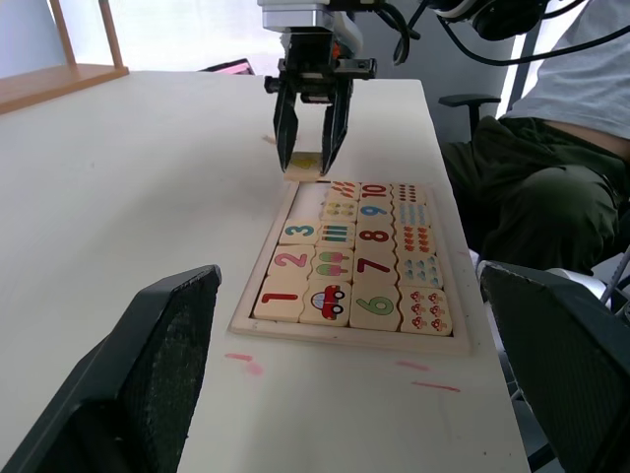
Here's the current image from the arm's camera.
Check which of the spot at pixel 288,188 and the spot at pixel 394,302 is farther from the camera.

The spot at pixel 288,188 is further.

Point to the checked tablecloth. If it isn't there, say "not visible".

not visible

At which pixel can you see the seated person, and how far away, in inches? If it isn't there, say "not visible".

561,127, 38.0 inches

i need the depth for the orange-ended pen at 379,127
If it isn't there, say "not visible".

not visible

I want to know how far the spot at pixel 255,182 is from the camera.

About 14.6 inches from the camera.

